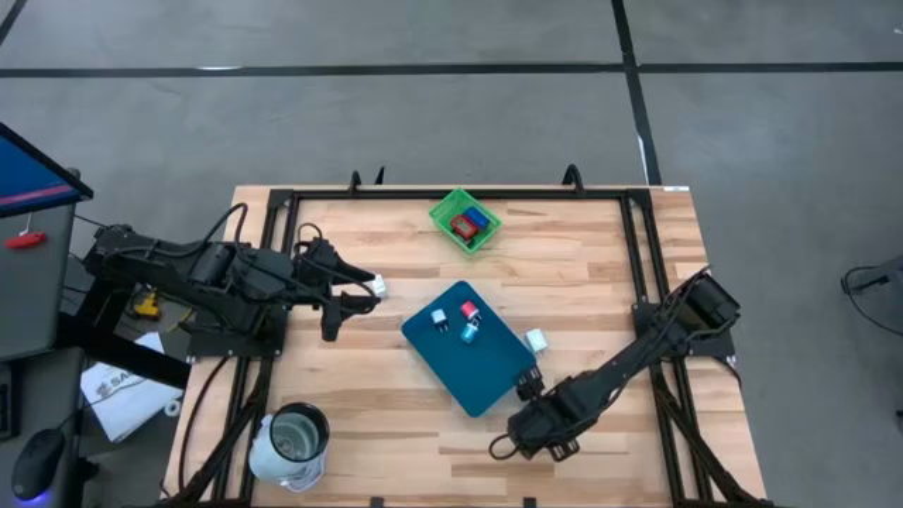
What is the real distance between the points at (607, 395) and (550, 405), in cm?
10.1
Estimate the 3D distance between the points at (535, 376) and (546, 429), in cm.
15.9
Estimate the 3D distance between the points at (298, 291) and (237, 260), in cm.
11.4
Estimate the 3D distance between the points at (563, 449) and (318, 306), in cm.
52.0
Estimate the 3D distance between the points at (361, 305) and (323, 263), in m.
0.104
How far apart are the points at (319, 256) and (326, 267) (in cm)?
2.0
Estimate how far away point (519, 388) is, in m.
0.870
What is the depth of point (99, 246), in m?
0.673
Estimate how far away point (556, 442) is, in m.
0.839
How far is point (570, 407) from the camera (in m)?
0.698
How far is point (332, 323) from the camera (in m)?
0.643
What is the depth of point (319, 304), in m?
0.704
